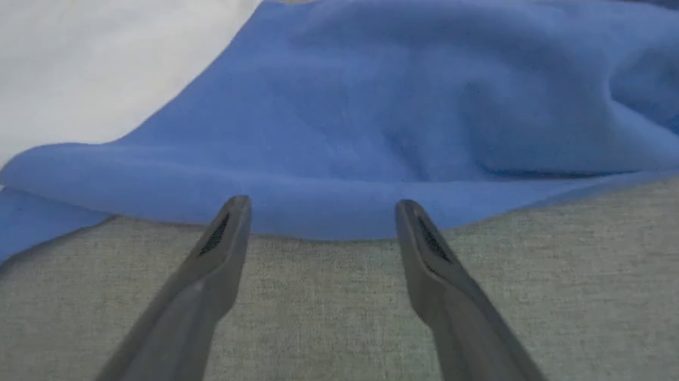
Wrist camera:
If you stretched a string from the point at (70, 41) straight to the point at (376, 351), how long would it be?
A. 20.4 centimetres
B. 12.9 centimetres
A. 20.4 centimetres
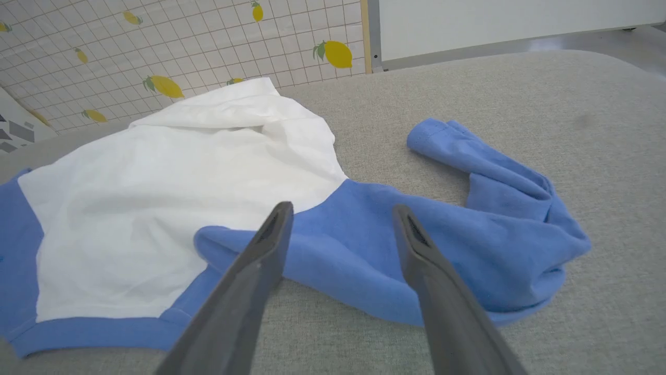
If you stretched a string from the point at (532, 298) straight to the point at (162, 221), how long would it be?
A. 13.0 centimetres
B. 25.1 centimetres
B. 25.1 centimetres
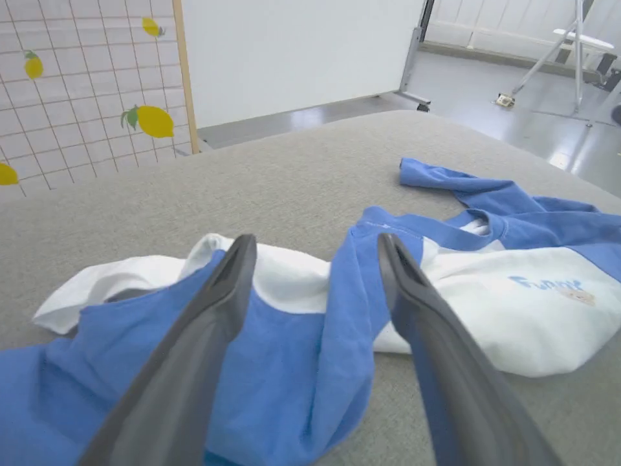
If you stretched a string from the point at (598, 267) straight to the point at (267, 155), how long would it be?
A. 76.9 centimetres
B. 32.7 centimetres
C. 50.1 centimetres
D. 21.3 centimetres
B. 32.7 centimetres
